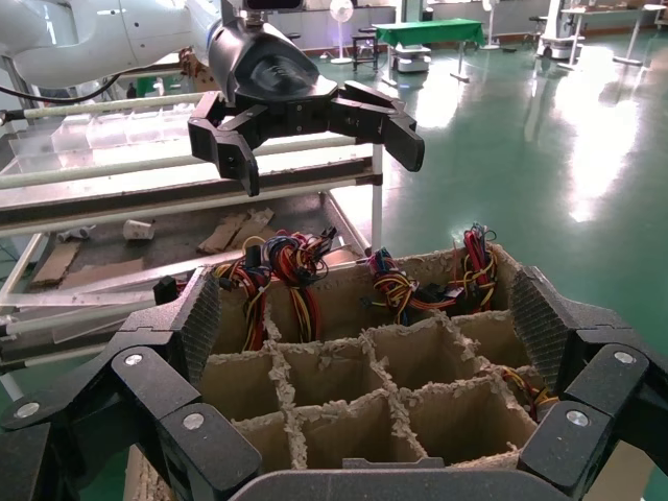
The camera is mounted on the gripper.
Operator: Locate a metal rack and estimate the distance from the camera (metres). If something is missing from the image, reply "none".
Robot: [97, 199], 1.06 meters
Operator: Let me know the depth of the spot at [111, 210]. Give it in metres. Digits only.
Robot: 1.08
Operator: Find the divider box. Give the pixel, then the depth in metres. If something is missing from the image, reply "none".
Robot: [379, 377], 0.42 meters
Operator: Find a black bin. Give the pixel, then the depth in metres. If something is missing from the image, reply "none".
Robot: none
Operator: For this image, determine the depth of the spot at [103, 282]. Give it in metres. Digits only.
Robot: 1.41
